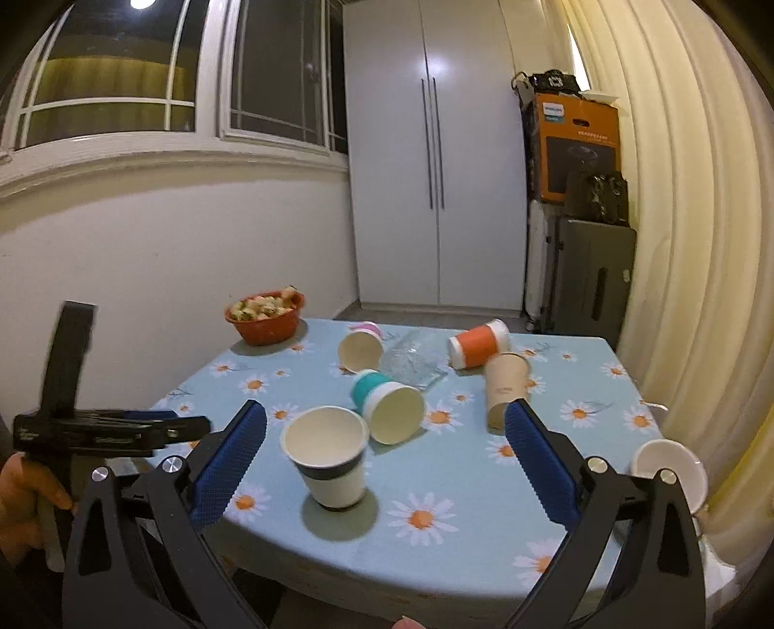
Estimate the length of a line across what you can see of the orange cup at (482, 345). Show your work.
Actual span: about 10.4 cm
Endpoints: (449, 358), (509, 335)
Span in the image = sqrt((509 - 449)^2 + (358 - 335)^2) = 64 px
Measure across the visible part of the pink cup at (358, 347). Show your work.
Actual span: about 7.5 cm
Endpoints: (337, 350), (382, 344)
Span in the image = sqrt((382 - 337)^2 + (350 - 344)^2) = 45 px
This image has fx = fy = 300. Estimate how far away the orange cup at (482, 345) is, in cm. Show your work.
Distance = focal length * actual span / span in the image = 300 * 10.4 / 64 = 48.8 cm
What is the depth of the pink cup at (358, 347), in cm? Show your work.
Distance = focal length * actual span / span in the image = 300 * 7.5 / 45 = 50.0 cm
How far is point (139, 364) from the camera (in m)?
0.58
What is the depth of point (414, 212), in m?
1.62
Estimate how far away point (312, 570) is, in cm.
20.8
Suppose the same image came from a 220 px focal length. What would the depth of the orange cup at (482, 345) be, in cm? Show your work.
Distance = focal length * actual span / span in the image = 220 * 10.4 / 64 = 35.8 cm
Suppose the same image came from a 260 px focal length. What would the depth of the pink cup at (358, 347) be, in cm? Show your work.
Distance = focal length * actual span / span in the image = 260 * 7.5 / 45 = 43.3 cm
